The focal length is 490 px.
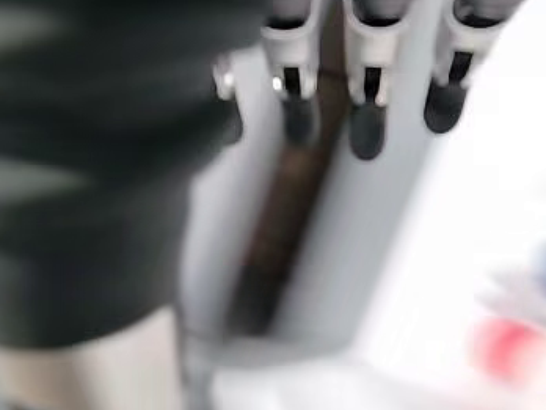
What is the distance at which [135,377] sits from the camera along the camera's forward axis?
72mm

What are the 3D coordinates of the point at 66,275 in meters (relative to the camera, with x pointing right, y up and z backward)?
(-0.025, -0.009, -0.061)

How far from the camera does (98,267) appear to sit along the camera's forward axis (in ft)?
0.203

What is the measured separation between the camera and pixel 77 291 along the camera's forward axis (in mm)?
63

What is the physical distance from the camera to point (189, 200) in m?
0.066

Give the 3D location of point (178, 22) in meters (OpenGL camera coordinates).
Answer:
(-0.009, 0.018, -0.052)

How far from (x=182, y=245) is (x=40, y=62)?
0.030 m

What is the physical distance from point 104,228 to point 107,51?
0.065 feet

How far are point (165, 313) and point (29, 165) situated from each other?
28 mm

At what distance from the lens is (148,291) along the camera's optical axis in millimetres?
68

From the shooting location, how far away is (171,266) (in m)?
0.069

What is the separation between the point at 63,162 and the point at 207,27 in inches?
0.81

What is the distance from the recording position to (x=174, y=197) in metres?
0.062

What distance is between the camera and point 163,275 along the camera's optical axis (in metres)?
0.068

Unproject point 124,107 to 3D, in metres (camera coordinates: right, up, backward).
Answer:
(-0.015, 0.010, -0.054)

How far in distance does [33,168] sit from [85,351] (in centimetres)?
2.7

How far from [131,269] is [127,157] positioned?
1.6cm

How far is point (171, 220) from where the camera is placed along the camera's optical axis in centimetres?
6.4
